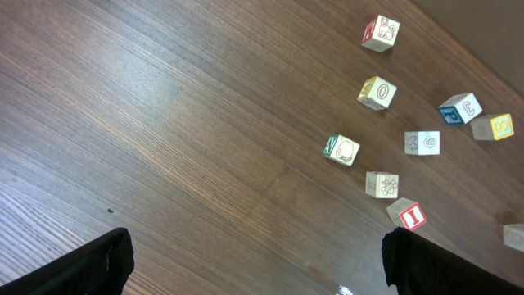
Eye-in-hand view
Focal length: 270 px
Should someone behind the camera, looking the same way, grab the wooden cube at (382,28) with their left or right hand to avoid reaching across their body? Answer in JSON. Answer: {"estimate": "right"}
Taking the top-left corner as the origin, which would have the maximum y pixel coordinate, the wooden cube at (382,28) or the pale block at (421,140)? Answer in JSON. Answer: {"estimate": "the pale block"}
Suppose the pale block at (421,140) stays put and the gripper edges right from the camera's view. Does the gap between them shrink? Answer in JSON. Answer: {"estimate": "yes"}
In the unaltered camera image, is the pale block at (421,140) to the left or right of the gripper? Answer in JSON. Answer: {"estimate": "right"}
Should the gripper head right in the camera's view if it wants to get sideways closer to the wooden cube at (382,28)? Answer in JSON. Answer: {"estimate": "yes"}
